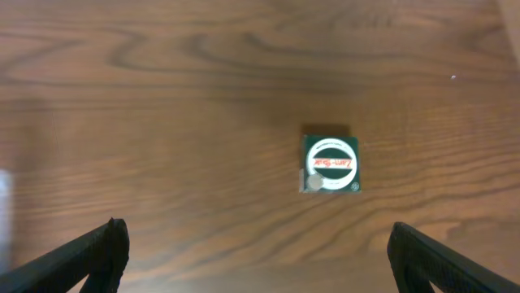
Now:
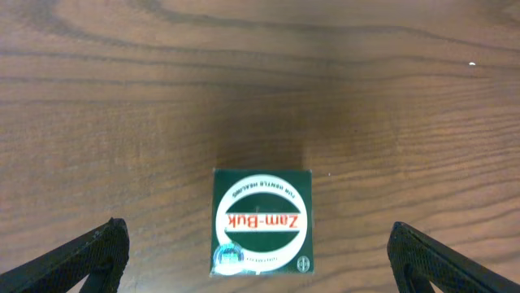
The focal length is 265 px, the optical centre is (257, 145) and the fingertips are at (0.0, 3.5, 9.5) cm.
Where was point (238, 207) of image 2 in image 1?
[319, 155]
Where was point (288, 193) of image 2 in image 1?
[346, 148]
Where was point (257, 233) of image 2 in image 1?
[329, 169]
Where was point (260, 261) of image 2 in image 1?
[331, 184]
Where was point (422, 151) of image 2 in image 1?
[421, 131]
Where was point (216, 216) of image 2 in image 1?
[308, 159]
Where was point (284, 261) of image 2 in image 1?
[344, 184]
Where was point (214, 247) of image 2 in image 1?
[306, 176]
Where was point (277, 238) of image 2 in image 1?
[340, 172]
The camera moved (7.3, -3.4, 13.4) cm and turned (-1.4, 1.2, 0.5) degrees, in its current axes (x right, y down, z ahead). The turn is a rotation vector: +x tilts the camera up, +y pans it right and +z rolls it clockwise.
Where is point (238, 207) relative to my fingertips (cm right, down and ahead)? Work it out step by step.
Match in image 1: (319, 155)
Lens distortion: small
Without the rotation = (319, 155) rotated by (1.4, -1.2, -0.5) degrees = (313, 148)
Parallax in x = 313 - 238 = 75 px
Pixels from centre = 313 - 257 = 56 px
Depth = (focal length × move right - pixels from centre × move ahead) / parallax = (265 × 7.3 - 56 × 13.4) / 75 = (1934.5 - 750.4) / 75 = 1184.1 / 75 = 15.8 cm
Right of the camera = (x - centre x) × depth / focal length = (238 - 257) × 15.8 / 265 = -1.1 cm
Down from the camera = (y - centre y) × depth / focal length = (207 - 145) × 15.8 / 265 = 3.7 cm
Offset = (right, down, depth) - fingertips = (-1.1, 3.7, 15.8) - (0.0, 3.5, 9.5) = (-1.1, 0.2, 6.3) cm
Between the fingers? no
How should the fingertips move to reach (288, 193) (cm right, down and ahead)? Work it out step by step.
Match in image 1: (346, 148)
Lens distortion: small
Without the rotation = (346, 148) rotated by (1.4, -1.2, -0.5) degrees = (340, 141)
Parallax in x = 340 - 288 = 52 px
Pixels from centre = 340 - 257 = 83 px
Depth = (focal length × move right - pixels from centre × move ahead) / parallax = (265 × 7.3 - 83 × 13.4) / 52 = (1934.5 - 1112.2) / 52 = 822.3 / 52 = 15.8 cm
Right of the camera = (x - centre x) × depth / focal length = (288 - 257) × 15.8 / 265 = 1.8 cm
Down from the camera = (y - centre y) × depth / focal length = (193 - 145) × 15.8 / 265 = 2.9 cm
Offset = (right, down, depth) - fingertips = (1.8, 2.9, 15.8) - (0.0, 3.5, 9.5) = (1.8, -0.6, 6.3) cm
Between the fingers? no
